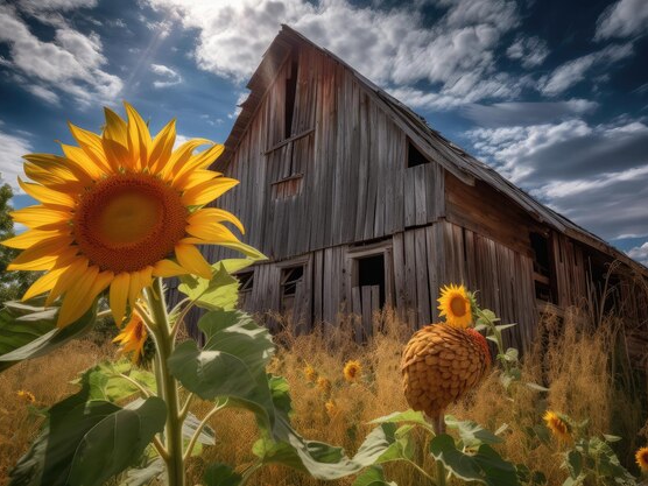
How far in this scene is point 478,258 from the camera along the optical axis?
764cm

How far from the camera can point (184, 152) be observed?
3.32 feet

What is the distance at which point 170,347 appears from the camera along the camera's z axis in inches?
35.5

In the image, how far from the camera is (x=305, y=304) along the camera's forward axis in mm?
8736

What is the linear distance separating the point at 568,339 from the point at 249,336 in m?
4.96

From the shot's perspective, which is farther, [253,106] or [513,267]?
[253,106]

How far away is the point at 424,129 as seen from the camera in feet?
27.5

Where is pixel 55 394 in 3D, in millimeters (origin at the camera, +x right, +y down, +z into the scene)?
(-2770, 1561, 4275)

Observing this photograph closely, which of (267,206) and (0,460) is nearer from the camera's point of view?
(0,460)

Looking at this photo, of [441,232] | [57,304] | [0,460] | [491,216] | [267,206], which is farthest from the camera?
[267,206]

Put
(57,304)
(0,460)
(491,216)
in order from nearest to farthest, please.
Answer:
(57,304) → (0,460) → (491,216)

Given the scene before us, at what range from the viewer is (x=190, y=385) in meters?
0.68

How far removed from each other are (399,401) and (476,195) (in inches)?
228

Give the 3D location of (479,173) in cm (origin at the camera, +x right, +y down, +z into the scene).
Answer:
(265, -119, 704)

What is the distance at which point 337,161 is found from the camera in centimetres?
921

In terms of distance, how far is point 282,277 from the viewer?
9706 millimetres

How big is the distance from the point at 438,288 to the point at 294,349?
8.41ft

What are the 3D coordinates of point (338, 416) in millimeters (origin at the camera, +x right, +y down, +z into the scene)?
(106, 1254, 2988)

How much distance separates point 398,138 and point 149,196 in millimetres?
7809

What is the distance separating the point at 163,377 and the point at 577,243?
11.3m

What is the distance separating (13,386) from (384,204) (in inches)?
246

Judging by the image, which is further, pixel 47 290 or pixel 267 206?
pixel 267 206

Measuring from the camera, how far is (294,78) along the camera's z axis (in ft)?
37.8
